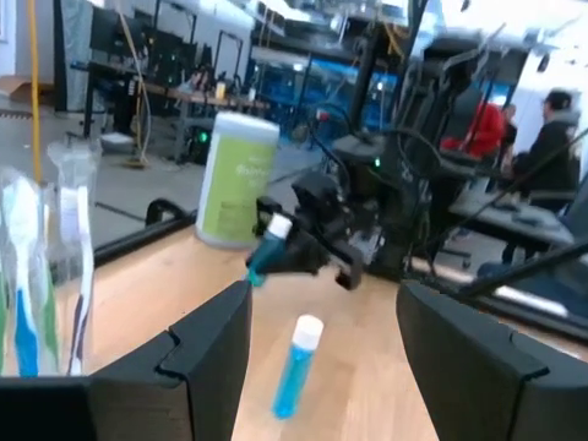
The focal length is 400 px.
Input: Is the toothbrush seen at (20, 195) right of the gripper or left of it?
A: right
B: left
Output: B
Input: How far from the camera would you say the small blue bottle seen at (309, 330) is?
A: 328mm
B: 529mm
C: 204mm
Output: A
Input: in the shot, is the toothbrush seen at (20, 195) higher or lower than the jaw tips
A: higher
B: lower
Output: A
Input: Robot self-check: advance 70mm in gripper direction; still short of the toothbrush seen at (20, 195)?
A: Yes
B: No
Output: A
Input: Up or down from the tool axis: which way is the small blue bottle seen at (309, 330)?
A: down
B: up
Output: A
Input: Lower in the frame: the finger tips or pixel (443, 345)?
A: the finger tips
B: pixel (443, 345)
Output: B
